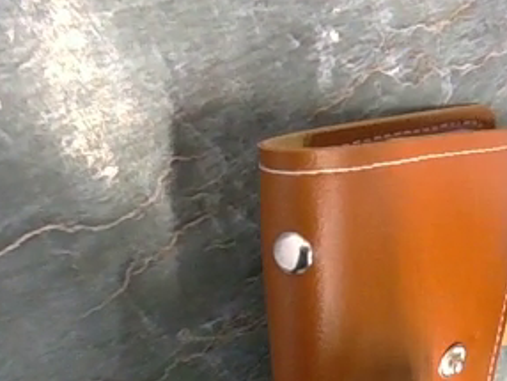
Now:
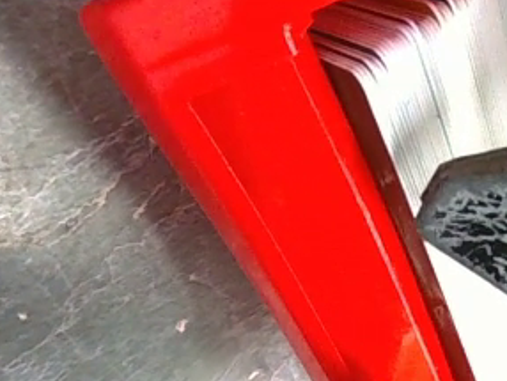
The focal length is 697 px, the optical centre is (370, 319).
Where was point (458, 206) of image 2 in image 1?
moved
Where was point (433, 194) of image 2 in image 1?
moved
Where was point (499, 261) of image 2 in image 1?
moved
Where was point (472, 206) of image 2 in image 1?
moved
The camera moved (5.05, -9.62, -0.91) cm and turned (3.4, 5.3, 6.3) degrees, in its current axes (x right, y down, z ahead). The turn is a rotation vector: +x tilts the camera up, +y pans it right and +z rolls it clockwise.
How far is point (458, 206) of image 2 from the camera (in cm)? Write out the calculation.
Same point in image 1: it moved, so can't triangulate
Depth by eye: about 9.4 cm
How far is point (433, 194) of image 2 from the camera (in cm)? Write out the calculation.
Same point in image 1: it moved, so can't triangulate
Depth by eye: about 9.6 cm
